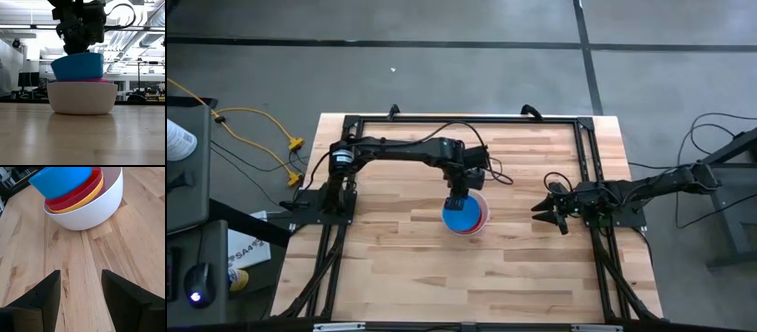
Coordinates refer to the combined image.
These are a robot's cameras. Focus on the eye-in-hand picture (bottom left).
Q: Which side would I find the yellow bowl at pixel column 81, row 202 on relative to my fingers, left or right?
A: Right.
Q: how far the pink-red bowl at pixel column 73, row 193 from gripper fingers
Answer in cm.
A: 17.3 centimetres.
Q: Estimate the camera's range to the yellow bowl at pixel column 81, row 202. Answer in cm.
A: 23.8 centimetres.
